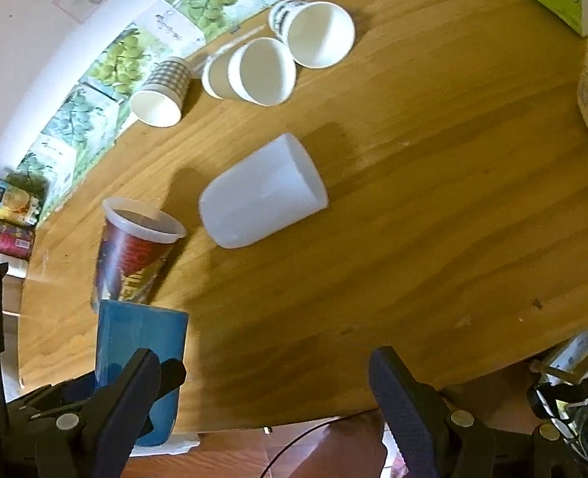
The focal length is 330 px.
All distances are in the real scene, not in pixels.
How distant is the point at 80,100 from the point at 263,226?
496 mm

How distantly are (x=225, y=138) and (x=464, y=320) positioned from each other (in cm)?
28.8

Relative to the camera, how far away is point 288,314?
0.25m

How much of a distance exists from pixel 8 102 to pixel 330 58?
0.57 metres

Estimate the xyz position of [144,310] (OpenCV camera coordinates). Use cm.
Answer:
(-9.5, 4.5, 19.3)

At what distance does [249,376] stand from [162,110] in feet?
1.10

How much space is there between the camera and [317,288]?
245mm

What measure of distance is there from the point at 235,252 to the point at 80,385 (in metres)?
0.17

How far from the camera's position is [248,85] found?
28.2 centimetres

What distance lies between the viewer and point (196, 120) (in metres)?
0.38

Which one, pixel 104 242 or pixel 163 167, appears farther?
pixel 163 167

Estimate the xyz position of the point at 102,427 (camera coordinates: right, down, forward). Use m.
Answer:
(-0.048, 0.047, 0.063)

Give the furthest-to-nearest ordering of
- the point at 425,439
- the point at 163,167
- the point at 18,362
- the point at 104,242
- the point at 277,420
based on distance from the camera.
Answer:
the point at 18,362, the point at 163,167, the point at 104,242, the point at 277,420, the point at 425,439

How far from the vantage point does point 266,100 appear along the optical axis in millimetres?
301

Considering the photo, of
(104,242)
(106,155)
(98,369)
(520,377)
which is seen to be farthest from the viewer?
(520,377)

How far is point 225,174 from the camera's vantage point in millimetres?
255

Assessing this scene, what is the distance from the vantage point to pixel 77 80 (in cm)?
43.8

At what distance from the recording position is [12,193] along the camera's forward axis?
0.53 m

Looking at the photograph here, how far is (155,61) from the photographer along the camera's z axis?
47.2 centimetres

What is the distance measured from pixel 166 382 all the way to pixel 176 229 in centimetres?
18.5

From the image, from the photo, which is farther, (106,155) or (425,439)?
(106,155)

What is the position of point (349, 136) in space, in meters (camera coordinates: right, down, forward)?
(0.048, -0.087, 0.271)

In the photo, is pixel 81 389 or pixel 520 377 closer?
pixel 81 389
